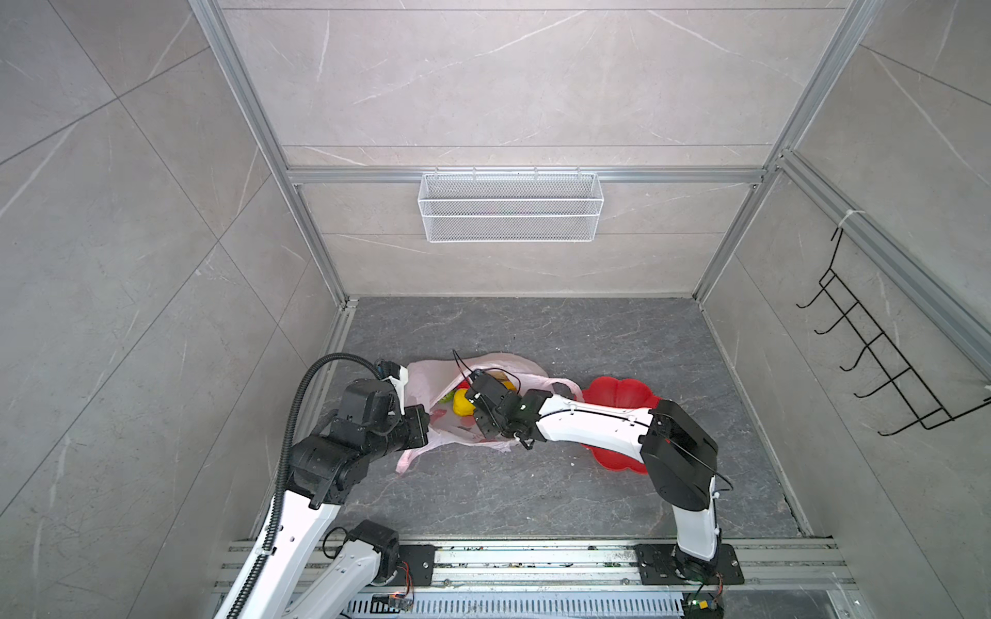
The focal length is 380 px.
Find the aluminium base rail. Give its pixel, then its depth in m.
(412, 570), 0.741 m
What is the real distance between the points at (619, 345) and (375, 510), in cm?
76.9
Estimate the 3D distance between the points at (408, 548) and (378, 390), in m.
0.44
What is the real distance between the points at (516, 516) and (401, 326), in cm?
63.8
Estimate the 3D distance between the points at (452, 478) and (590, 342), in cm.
54.6
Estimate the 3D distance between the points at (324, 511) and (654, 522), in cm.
67.9
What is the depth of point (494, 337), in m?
1.13
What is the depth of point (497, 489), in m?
0.85
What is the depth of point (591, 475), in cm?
86.8
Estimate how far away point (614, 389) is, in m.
0.98
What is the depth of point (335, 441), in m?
0.50
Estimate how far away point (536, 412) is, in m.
0.62
